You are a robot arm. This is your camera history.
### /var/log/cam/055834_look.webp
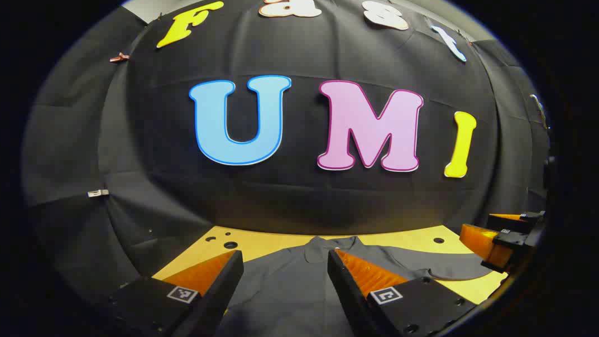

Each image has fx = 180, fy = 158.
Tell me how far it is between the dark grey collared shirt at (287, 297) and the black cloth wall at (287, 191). 0.376 m.
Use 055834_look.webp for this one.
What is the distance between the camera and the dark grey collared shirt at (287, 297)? 0.310 m.
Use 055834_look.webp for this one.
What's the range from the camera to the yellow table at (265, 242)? 0.582 m.
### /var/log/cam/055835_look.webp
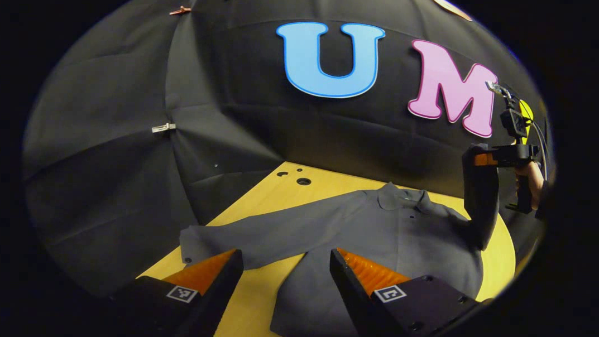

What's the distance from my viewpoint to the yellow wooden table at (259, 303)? 0.216 m.
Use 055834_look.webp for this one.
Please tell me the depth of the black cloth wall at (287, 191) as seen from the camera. 0.591 m.
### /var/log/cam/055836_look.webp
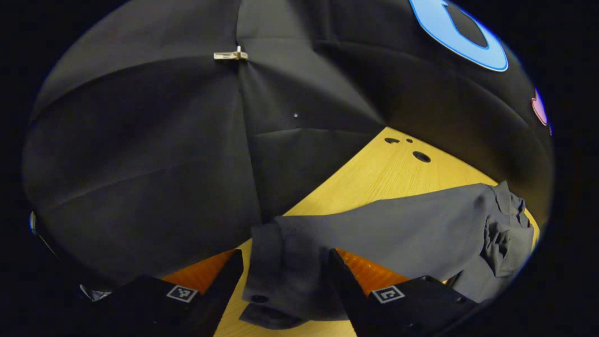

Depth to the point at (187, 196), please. 0.424 m.
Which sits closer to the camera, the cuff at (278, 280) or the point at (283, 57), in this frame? The cuff at (278, 280).
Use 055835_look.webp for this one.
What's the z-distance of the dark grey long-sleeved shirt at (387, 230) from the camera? 0.407 m.
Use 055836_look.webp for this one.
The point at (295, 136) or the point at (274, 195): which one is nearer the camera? The point at (295, 136).
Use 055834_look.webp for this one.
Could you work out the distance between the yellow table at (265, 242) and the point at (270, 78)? 0.628 m.
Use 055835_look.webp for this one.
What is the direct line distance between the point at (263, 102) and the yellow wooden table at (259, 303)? 0.662 m.
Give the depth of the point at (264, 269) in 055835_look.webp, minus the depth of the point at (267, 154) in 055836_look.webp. -0.252 m.
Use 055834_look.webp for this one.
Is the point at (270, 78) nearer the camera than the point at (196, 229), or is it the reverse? The point at (270, 78).
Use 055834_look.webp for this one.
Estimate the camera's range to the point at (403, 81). 0.469 m.
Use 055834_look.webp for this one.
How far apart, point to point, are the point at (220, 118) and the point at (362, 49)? 0.543 m.
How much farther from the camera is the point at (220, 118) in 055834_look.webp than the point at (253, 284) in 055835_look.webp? 0.253 m.
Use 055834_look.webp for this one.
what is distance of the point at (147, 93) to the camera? 0.463 m.
